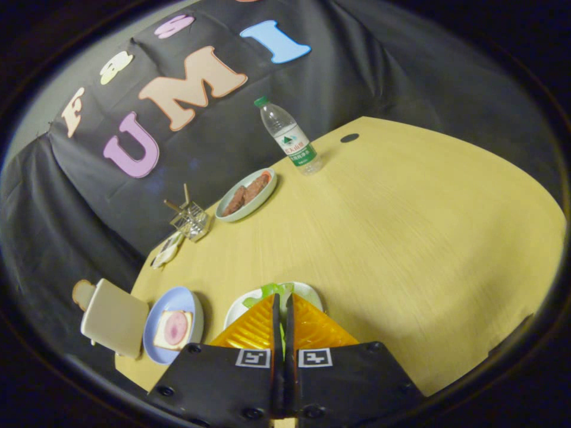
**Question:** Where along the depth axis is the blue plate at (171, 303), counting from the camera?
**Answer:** ~34.5 centimeters

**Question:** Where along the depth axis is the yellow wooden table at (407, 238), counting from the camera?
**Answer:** ~19.9 centimeters

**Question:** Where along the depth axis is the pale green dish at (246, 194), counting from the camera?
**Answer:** ~55.4 centimeters

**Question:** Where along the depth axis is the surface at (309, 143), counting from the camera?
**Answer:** ~42.9 centimeters

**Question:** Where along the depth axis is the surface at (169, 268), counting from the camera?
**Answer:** ~54.4 centimeters

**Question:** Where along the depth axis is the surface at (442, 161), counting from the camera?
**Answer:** ~24.2 centimeters

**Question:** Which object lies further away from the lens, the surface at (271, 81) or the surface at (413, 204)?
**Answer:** The surface at (271, 81)

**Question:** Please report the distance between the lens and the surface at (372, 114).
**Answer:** ~63.8 centimeters

